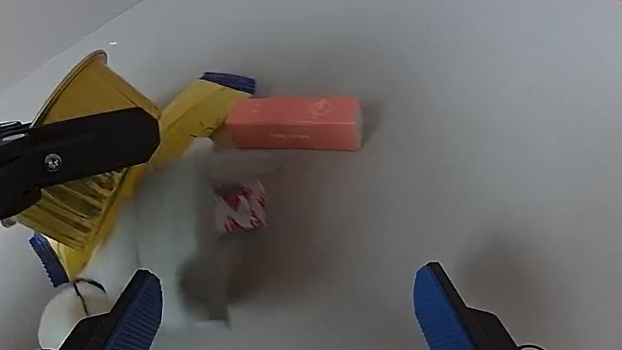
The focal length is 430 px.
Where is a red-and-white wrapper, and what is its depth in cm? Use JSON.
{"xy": [242, 207], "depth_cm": 17.2}
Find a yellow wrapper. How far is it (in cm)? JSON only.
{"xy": [197, 115], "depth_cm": 22.1}
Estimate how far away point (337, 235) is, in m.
0.17
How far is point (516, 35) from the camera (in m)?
0.24
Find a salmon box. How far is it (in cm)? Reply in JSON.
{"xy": [293, 121], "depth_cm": 20.1}
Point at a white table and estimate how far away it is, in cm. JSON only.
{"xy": [460, 31], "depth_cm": 25.5}
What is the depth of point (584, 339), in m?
0.12
